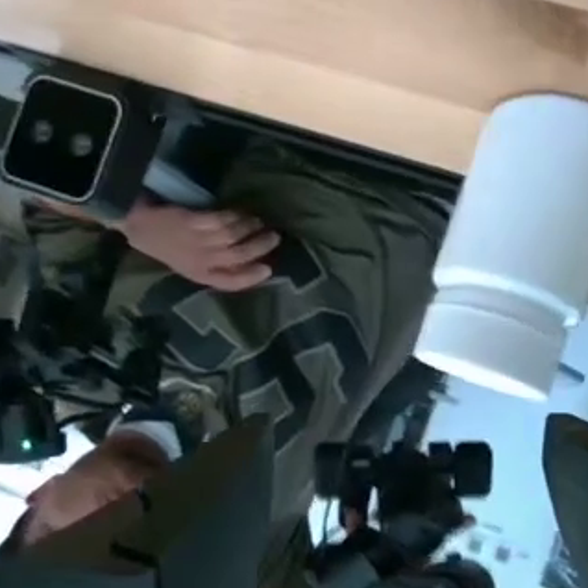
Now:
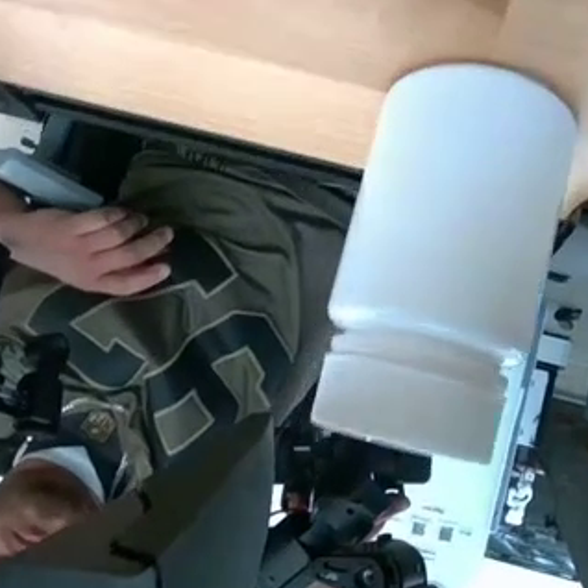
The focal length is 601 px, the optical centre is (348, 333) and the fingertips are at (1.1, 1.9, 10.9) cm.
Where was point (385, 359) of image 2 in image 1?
[477, 307]
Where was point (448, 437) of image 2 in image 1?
[520, 367]
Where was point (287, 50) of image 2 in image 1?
[412, 80]
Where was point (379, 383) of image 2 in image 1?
[472, 324]
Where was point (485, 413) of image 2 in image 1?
[547, 355]
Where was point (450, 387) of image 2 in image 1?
[523, 330]
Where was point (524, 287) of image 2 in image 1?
[584, 260]
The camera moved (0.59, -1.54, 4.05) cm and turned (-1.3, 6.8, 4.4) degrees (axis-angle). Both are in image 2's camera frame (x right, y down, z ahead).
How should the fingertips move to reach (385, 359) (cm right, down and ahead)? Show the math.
In image 1: (477, 307)
Lens distortion: small
With the camera's turn undone = (477, 307) rotated by (1.3, -6.8, -4.4) degrees = (401, 287)
Shift in y = 287 - 359 = -72 px
Pixels from centre = 287 - 333 = -46 px
Depth = (focal length × move down - pixels from centre × move ahead) / shift = (601 × (-1.54) - (-46) × 4.05) / (-72) = (-925.54 - (-186.3)) / (-72) = -739.24 / (-72) = 10.3 cm
Right of the camera = (x - centre x) × depth / focal length = (385 - 348) × 10.3 / 601 = 0.6 cm
Down from the camera = (y - centre y) × depth / focal length = (359 - 333) × 10.3 / 601 = 0.4 cm
Offset = (right, down, depth) - fingertips = (0.6, 0.4, 10.3) - (1.1, 1.9, 10.9) = (-0.5, -1.5, -0.6) cm
Between the fingers? maybe
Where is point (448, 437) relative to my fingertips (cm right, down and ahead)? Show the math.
In image 1: (520, 367)
Lens distortion: small
With the camera's turn undone = (520, 367) rotated by (1.3, -6.8, -4.4) degrees = (446, 342)
Shift in y = 342 - 437 = -95 px
Pixels from centre = 342 - 333 = 9 px
Depth = (focal length × move down - pixels from centre × move ahead) / shift = (601 × (-1.54) - 9 × 4.05) / (-95) = (-925.54 - 36.45) / (-95) = -961.99 / (-95) = 10.1 cm
Right of the camera = (x - centre x) × depth / focal length = (448 - 348) × 10.1 / 601 = 1.7 cm
Down from the camera = (y - centre y) × depth / focal length = (437 - 333) × 10.1 / 601 = 1.7 cm
Offset = (right, down, depth) - fingertips = (1.7, 1.7, 10.1) - (1.1, 1.9, 10.9) = (0.6, -0.2, -0.8) cm
Between the fingers? yes
